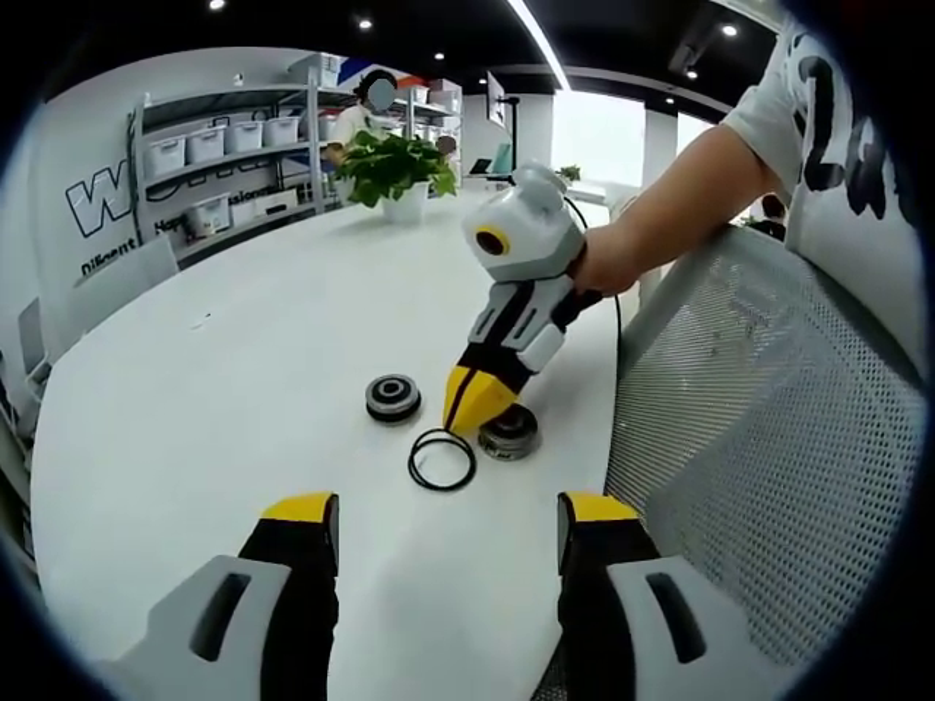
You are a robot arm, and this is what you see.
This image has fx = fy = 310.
[request] How broad is the wheel at pixel [392, 399]?
[reply] Approximately 4.3 cm.
[request] How far into the scene is the wheel at pixel [392, 399], counting from the camera?
[reply] Approximately 22.6 cm.
